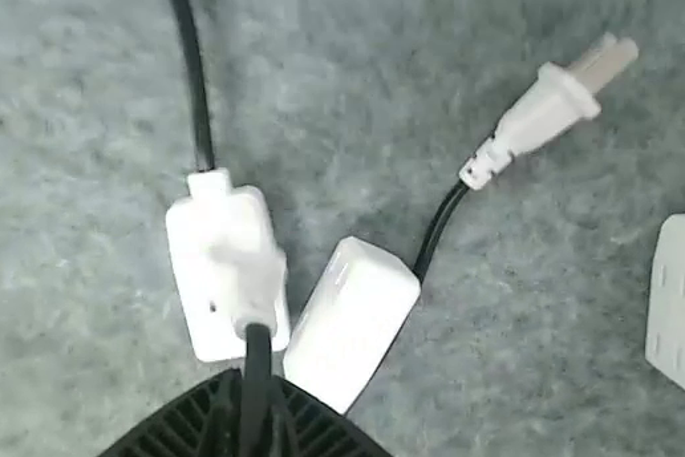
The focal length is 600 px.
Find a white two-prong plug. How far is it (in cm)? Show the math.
Location: (228, 267)
Edges: (174, 272), (282, 253)
Size in pixels = √((282 - 174)² + (272 - 253)²) = 110 px
True size ≈ 3.3 cm
Depth = focal length · true size / size in pixels = 600 · 3.3 / 110 = 18.0 cm
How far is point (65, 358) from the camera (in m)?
0.212
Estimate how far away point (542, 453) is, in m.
0.210
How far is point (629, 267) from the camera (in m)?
0.193
